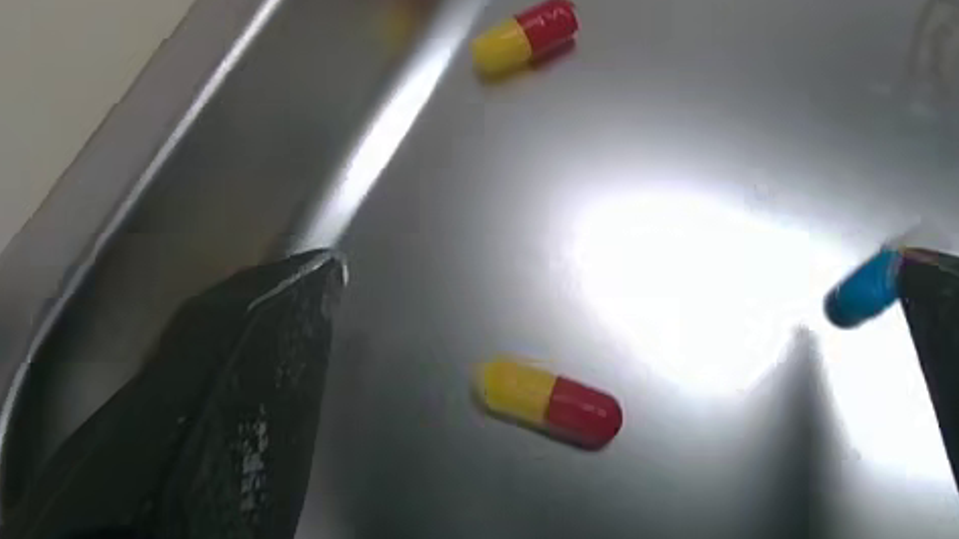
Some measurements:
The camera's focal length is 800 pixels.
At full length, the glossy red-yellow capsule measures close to 2 cm.
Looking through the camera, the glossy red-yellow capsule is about 11 cm away.
